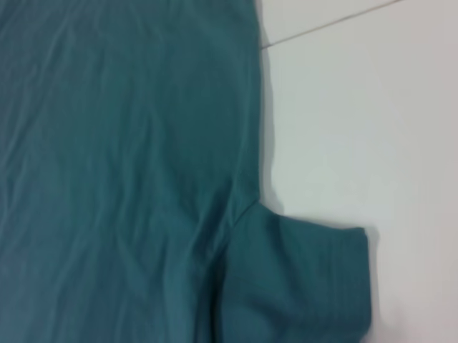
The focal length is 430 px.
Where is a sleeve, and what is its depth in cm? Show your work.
Position in the image: (296, 282)
Edges: (224, 272), (369, 274)
Size in the image = sqrt((369 - 224)^2 + (274 - 272)^2) = 145 px
Real size: about 9.1 cm
Distance = focal length * real size / size in the image = 430 * 9.1 / 145 = 27.0 cm
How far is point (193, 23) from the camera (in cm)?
41.0
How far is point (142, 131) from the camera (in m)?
0.373
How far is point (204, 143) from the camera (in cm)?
33.9
